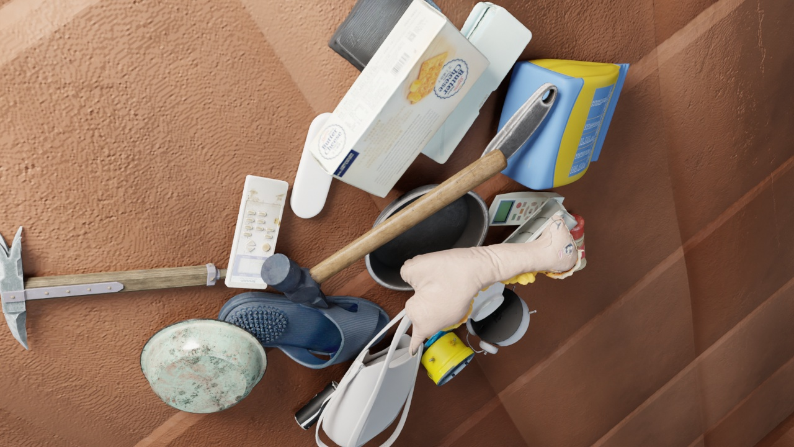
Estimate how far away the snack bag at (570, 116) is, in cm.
80.1
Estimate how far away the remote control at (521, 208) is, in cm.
89.4
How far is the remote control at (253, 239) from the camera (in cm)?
68.2
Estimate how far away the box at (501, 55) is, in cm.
71.4
